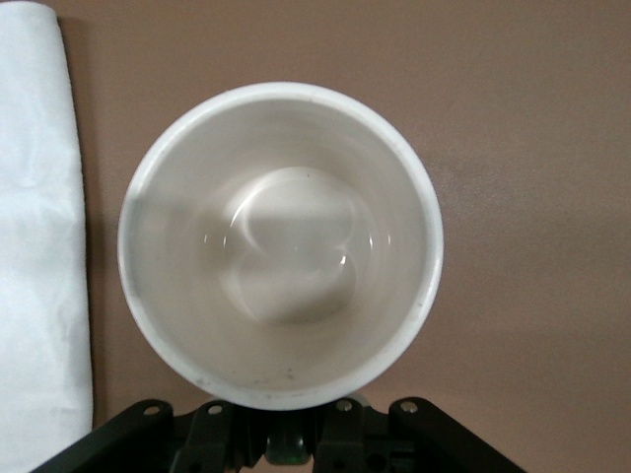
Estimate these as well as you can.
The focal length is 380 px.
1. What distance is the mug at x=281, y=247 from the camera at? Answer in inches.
About 7.6 in from the camera.
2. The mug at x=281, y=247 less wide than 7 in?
Yes.
